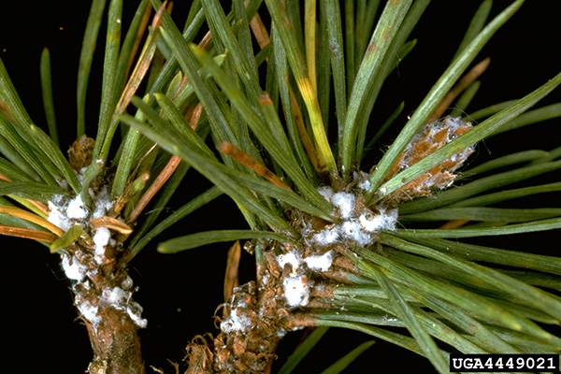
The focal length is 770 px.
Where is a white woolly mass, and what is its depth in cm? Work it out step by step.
Position in the image: (353, 219)
Opposite edges: (311, 237), (396, 217)
Span in pixels = sqrt((396 - 311)**2 + (237 - 217)**2) = 87 px
Physical span ~ 1.2 cm
Distance from the camera = focal length * physical span / span in pixels = 770 * 1.2 / 87 = 10.6 cm
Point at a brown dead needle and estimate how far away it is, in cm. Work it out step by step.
Position in the image: (251, 163)
Opposite edges: (218, 143), (291, 190)
Span in pixels = sqrt((291 - 218)**2 + (190 - 143)**2) = 87 px
Physical span ~ 1.0 cm
Distance from the camera = focal length * physical span / span in pixels = 770 * 1.0 / 87 = 8.9 cm
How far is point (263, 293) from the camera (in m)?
0.116
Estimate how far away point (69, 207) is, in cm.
11.1
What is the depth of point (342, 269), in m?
0.109
